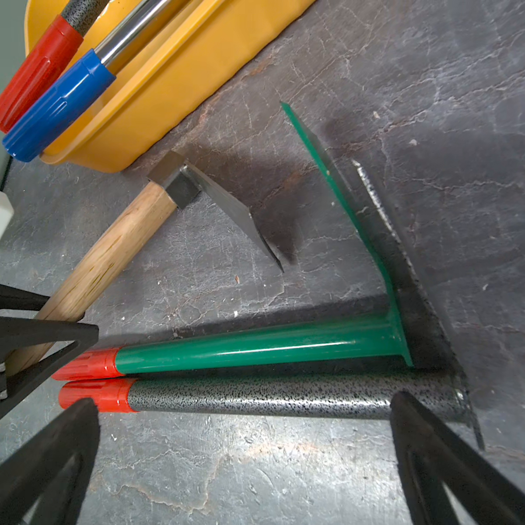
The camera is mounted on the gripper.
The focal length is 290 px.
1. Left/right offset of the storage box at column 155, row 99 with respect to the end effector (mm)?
left 70 mm
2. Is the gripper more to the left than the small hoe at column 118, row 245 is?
no
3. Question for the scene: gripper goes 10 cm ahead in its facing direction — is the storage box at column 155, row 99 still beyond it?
yes
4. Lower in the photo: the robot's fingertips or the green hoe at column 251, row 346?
the robot's fingertips
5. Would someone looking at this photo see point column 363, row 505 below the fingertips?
yes
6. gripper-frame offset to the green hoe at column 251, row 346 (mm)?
right 5 mm / down 49 mm / forward 85 mm
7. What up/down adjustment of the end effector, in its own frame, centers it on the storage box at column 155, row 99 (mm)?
up 86 mm
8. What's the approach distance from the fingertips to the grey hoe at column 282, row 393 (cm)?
5.7 cm
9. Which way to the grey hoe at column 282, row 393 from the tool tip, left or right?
right
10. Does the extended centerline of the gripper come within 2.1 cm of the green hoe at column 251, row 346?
no
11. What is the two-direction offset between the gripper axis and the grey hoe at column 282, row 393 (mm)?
right 23 mm / down 56 mm
